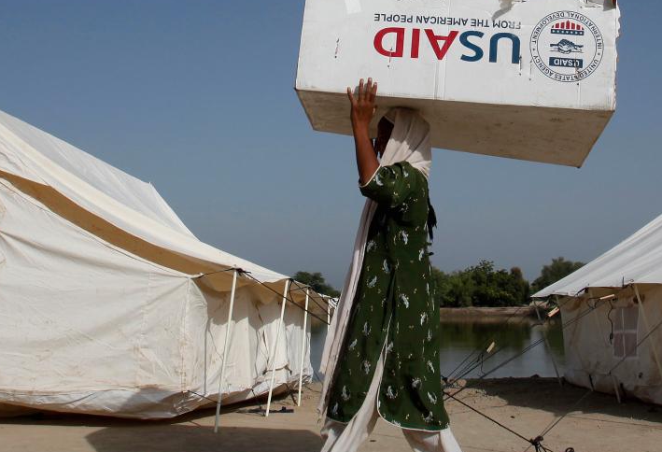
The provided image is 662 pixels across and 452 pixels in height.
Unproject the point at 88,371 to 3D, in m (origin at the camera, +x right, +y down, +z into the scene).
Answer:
(-1.72, 1.03, 6.50)

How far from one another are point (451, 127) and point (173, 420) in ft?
14.6

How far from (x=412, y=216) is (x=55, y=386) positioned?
4.16 m

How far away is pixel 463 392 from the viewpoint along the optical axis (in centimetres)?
1035

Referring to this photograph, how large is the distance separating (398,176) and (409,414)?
2.71 feet

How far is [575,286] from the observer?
30.5 ft

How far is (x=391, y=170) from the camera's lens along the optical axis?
306cm

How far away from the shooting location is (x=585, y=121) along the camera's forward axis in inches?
128

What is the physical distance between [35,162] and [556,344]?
1218cm

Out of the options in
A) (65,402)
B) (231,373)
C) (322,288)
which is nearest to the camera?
(65,402)

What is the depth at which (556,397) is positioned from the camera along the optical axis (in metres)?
9.56

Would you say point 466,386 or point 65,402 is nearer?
point 65,402

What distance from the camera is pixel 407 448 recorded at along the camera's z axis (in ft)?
18.2

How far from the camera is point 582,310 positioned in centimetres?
1021

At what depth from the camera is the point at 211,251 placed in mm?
7547

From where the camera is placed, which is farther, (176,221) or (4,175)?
(176,221)

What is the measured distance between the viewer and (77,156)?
895 centimetres

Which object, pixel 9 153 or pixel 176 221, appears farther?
pixel 176 221

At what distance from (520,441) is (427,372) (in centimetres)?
343

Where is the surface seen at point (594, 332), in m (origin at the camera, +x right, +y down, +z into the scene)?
(3.09, 1.26, 9.79)

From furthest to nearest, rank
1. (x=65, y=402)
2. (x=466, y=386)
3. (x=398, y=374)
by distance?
(x=466, y=386), (x=65, y=402), (x=398, y=374)

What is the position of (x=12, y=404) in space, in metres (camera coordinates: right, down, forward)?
(-2.23, 1.25, 6.51)

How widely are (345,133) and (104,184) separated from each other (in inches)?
215
